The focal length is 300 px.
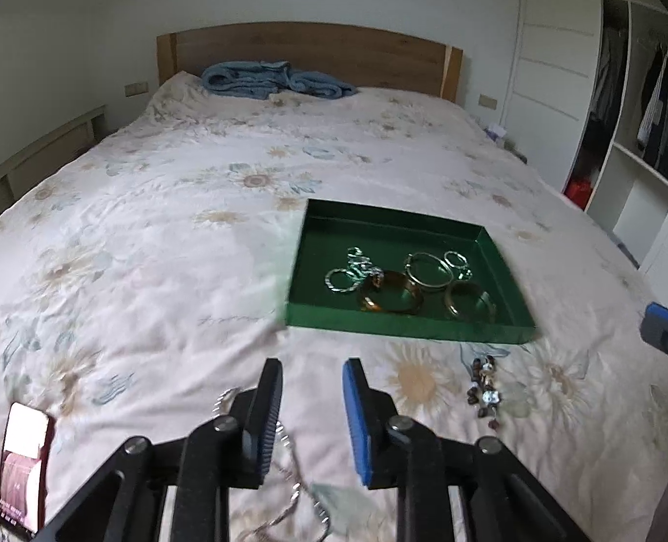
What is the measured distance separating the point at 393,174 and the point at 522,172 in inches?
25.30

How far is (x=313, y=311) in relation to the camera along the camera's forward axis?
0.957 ft

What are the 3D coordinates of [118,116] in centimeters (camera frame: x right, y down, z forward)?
(-139.8, -106.8, 141.7)

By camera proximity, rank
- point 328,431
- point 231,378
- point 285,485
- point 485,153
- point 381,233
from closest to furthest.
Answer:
point 285,485, point 328,431, point 231,378, point 381,233, point 485,153

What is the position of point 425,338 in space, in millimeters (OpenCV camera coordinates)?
(100, 72, 310)

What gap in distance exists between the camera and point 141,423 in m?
0.198

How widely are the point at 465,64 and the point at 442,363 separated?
83.16 inches

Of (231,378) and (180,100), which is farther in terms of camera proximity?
(180,100)

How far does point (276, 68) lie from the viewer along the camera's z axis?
119.5 cm

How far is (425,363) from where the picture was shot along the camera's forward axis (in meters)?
0.285

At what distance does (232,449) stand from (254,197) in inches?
19.21

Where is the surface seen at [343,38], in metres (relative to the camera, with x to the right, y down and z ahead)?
(0.083, -1.344, 1.349)

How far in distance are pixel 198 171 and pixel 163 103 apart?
901 mm

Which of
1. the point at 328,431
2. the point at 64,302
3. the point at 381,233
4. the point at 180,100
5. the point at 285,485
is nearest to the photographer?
the point at 285,485

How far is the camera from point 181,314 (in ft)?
0.972

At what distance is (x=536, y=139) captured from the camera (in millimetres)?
1520

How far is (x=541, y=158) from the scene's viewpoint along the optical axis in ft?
4.993

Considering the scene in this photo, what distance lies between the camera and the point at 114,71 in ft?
3.945

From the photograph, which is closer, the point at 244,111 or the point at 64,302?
the point at 64,302

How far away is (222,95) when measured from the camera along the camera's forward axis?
1173 millimetres

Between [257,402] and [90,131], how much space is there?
2.097m

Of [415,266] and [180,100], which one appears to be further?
[180,100]

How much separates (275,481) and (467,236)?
0.455 metres
